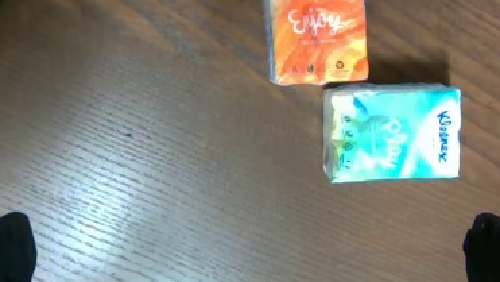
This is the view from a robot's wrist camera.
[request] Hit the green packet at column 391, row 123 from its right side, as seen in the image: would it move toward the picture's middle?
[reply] Yes.
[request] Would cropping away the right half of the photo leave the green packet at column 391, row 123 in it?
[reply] No.
